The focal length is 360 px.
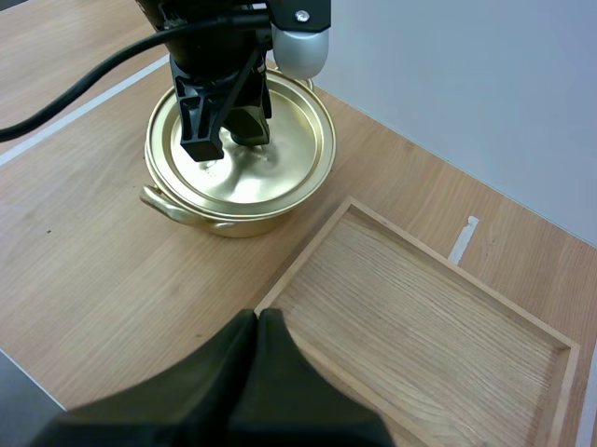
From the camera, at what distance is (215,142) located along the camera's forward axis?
8.12 inches

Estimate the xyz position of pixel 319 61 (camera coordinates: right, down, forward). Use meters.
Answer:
(0.010, -0.087, 0.188)

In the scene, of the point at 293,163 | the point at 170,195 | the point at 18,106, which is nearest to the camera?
the point at 170,195

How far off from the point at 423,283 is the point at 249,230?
0.588ft

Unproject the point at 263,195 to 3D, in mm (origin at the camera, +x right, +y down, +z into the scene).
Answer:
(-32, -27, 310)

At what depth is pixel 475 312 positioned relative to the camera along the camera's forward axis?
350 millimetres

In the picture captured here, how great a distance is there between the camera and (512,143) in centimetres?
39.2

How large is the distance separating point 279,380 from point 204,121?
173 millimetres

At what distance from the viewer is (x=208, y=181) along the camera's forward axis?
0.31 m

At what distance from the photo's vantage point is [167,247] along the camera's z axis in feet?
1.14

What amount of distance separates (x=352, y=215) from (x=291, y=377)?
1.059 feet

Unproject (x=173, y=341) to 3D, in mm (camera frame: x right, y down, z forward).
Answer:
(-109, 98, 307)

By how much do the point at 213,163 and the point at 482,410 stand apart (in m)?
0.32

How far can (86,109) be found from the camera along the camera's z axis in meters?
0.42

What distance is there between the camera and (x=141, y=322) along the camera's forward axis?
0.31 m

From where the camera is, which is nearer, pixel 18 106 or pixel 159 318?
pixel 159 318

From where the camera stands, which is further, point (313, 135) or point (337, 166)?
point (337, 166)

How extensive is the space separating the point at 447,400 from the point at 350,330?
100mm

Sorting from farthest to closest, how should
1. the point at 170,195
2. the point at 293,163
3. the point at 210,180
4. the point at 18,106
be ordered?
the point at 18,106 > the point at 293,163 > the point at 210,180 > the point at 170,195

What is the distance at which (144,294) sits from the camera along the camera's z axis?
323 millimetres

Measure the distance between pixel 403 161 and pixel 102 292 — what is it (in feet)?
1.17

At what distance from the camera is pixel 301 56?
0.18 m

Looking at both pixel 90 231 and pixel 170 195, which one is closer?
pixel 170 195
